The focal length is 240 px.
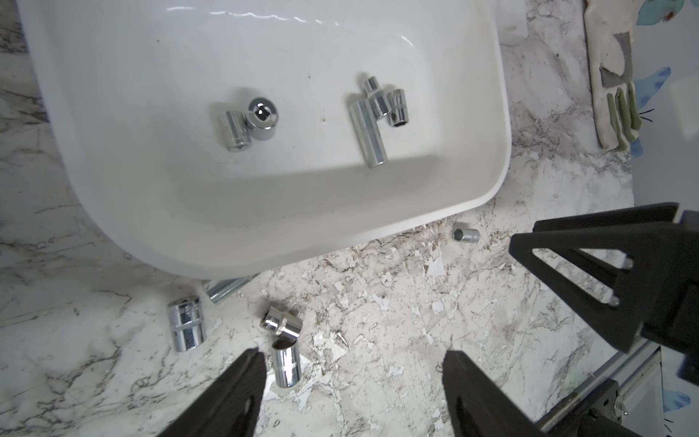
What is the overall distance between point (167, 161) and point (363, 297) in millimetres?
164

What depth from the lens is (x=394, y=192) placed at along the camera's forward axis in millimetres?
212

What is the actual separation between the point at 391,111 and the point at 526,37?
8.78 inches

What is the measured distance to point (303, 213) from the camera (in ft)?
0.595

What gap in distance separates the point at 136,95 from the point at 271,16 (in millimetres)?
98

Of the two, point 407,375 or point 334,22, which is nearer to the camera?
point 334,22

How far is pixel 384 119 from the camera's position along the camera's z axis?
213 millimetres

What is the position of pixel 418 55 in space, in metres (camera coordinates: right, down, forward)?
(0.059, -0.142, 0.222)

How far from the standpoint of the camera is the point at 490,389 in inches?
2.80

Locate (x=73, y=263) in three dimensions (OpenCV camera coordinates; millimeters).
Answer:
(-150, 21, 132)

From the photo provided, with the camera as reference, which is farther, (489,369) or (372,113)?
(489,369)

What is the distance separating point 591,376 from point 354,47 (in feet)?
1.757

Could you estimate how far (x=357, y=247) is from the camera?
205mm

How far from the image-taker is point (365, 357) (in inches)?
8.18

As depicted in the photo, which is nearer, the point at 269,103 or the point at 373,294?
the point at 269,103

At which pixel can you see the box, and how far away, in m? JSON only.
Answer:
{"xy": [306, 175], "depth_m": 0.183}

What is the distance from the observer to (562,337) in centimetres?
33.9

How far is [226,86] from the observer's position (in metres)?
0.161
